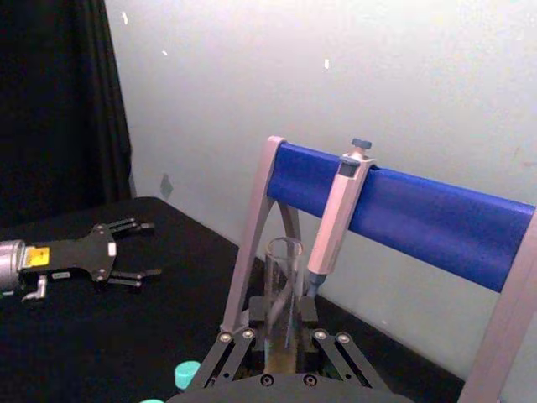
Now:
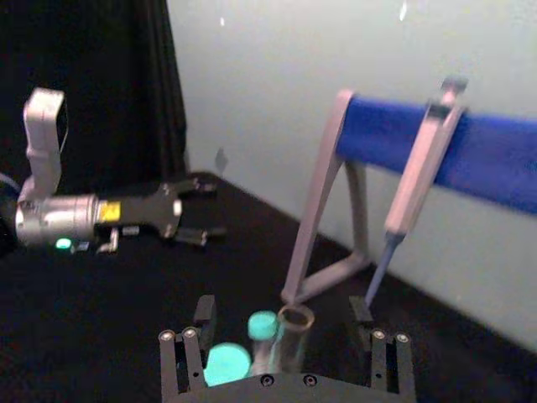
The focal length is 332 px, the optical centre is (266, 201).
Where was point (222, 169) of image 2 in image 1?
[168, 195]
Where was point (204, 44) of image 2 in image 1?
[147, 72]
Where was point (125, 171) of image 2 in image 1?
[64, 197]
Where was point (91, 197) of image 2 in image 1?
[17, 244]
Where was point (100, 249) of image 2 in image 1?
[26, 297]
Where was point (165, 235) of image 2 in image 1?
[98, 279]
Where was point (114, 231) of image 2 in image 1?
[42, 278]
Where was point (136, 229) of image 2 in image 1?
[66, 274]
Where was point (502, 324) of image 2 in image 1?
[420, 346]
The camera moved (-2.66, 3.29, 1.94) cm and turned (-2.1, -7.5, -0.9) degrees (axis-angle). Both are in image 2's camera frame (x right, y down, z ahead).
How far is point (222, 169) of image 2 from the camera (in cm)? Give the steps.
Same point in image 1: (168, 195)
Lens distortion: small
Without the rotation = (168, 195) rotated by (2.1, 7.5, 0.9) degrees = (214, 182)
Parallax in y = 182 − 169 = 13 px
Pixels from centre = 182 − 201 = -19 px
Depth = (focal length × move down − pixels from centre × move ahead) ÷ parallax = (332 × 3.29 − (-19) × 1.94) ÷ 13 = (1092.28 − (-36.86)) ÷ 13 = 1129.14 ÷ 13 = 86.9 cm
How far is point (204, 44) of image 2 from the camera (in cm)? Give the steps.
Same point in image 1: (147, 72)
Lens distortion: small
Without the rotation = (147, 72) rotated by (2.1, 7.5, 0.9) degrees = (195, 61)
Parallax in y = 61 − 44 = 17 px
Pixels from centre = 61 − 201 = -140 px
Depth = (focal length × move down − pixels from centre × move ahead) ÷ parallax = (332 × 3.29 − (-140) × 1.94) ÷ 17 = (1092.28 − (-271.6)) ÷ 17 = 1363.88 ÷ 17 = 80.2 cm
